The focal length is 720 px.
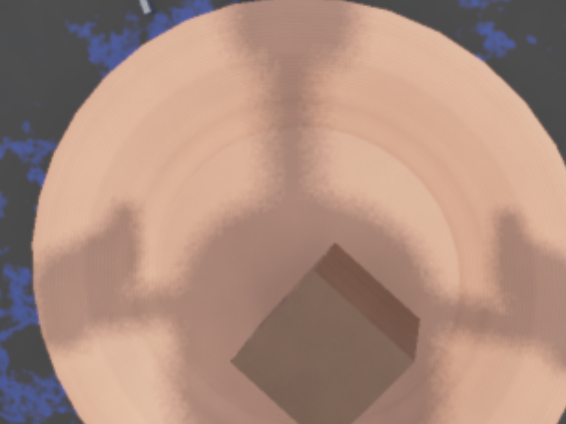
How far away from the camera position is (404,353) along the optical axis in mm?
198

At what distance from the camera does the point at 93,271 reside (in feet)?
0.811

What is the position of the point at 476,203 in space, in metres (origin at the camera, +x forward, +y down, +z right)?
(0.219, -0.003, 0.059)

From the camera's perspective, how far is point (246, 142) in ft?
0.777

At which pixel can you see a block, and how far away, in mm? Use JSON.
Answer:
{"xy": [330, 347], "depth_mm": 203}

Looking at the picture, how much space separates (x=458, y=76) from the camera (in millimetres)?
206

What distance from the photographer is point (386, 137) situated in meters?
0.224

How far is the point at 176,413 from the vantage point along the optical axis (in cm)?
25.2

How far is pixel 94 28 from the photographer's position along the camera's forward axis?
24.6 centimetres

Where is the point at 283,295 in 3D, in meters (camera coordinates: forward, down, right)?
(0.243, 0.028, 0.000)

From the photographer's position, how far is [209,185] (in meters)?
0.242

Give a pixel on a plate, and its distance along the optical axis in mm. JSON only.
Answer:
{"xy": [249, 211], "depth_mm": 240}
